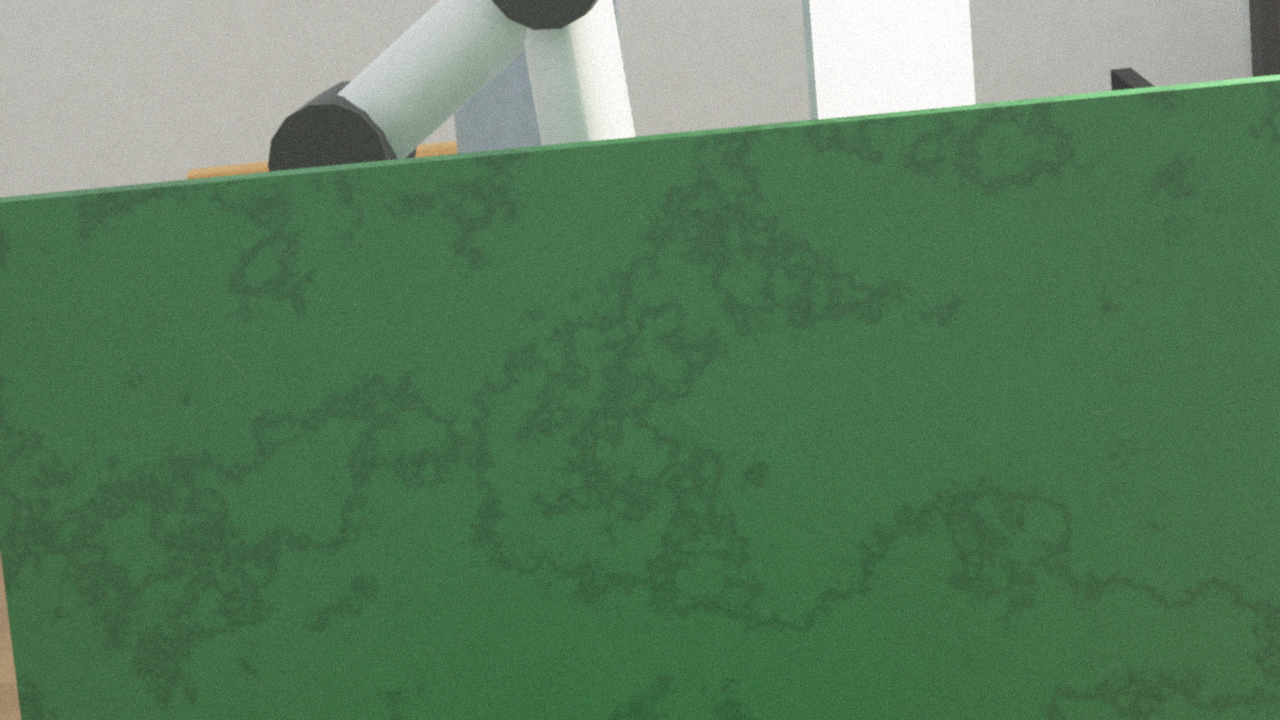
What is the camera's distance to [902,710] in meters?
2.954

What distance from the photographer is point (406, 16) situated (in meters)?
6.705

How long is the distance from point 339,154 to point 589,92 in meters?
0.206

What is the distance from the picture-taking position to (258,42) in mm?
6677

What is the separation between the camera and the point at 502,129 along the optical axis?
135.47 inches

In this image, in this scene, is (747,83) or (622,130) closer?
(622,130)

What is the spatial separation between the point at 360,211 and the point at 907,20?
0.624 metres

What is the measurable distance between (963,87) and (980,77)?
3.543 meters

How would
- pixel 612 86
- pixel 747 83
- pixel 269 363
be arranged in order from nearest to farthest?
pixel 269 363, pixel 612 86, pixel 747 83

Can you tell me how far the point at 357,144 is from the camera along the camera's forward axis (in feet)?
10.512

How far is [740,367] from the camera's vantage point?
288.6cm

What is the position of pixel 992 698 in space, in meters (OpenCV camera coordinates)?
(0.256, 0.246, 2.958)

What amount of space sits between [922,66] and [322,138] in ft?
1.612

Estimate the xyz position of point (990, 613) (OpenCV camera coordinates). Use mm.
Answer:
(253, 183, 2943)

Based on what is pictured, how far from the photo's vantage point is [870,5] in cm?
323.2

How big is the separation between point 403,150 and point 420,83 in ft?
0.212

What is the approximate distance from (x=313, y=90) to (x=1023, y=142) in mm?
3936

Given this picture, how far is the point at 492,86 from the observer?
3426 mm

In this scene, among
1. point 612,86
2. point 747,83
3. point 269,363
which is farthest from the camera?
point 747,83

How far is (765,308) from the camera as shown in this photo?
2878 millimetres

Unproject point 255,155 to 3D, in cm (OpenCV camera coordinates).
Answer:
(-63.3, -33.7, 671.7)

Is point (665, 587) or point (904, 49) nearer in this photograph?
point (665, 587)
